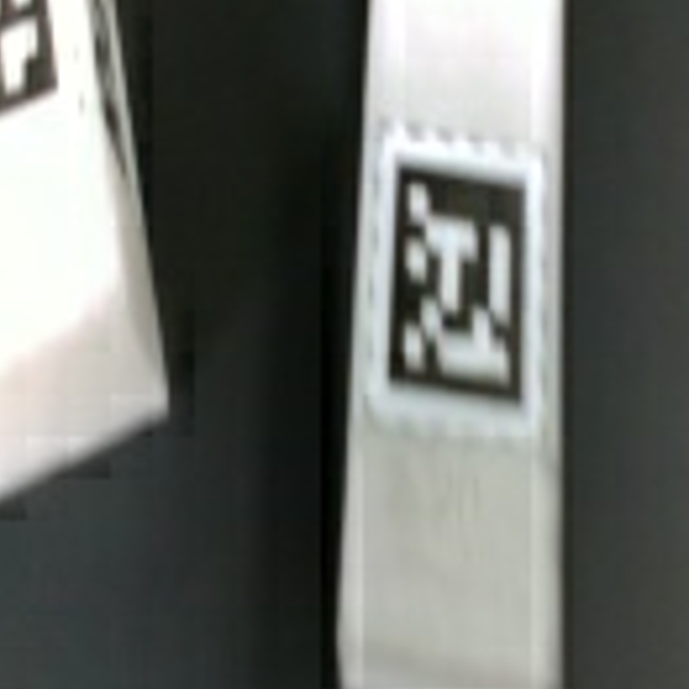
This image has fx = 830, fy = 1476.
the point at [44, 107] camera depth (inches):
4.9
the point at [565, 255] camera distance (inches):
6.0
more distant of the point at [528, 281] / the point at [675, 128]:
point at [675, 128]
